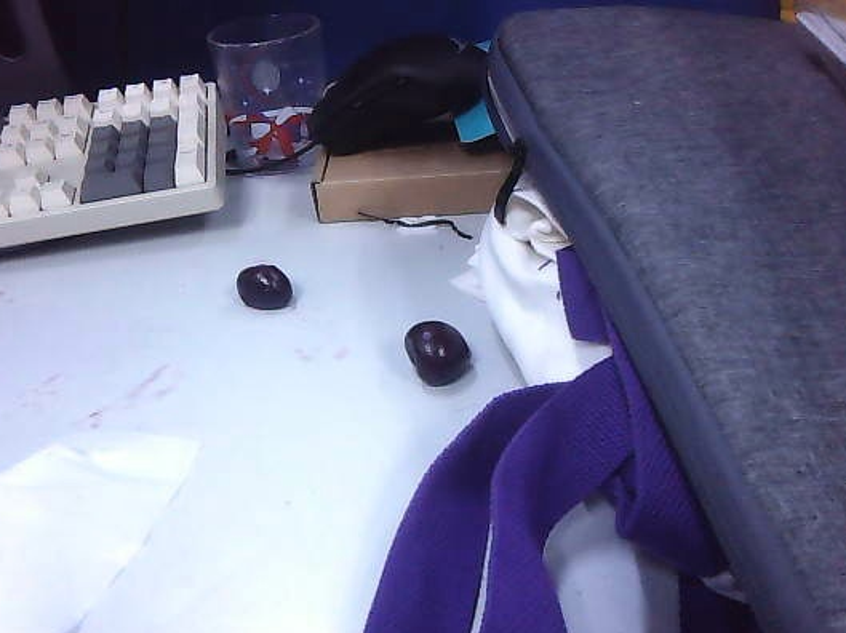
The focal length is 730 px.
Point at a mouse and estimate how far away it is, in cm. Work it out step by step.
Location: (410, 80)
Endpoints: (378, 46), (412, 129)
Apparent size = √((412 - 378)² + (129 - 46)²) = 90 px
Real size ≈ 5.3 cm
Distance = focal length × real size / apparent size = 730 × 5.3 / 90 = 43.0 cm
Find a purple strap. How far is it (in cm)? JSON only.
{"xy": [547, 446], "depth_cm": 24.1}
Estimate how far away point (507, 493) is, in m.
0.227
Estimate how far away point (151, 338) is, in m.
0.384
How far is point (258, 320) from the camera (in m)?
0.386
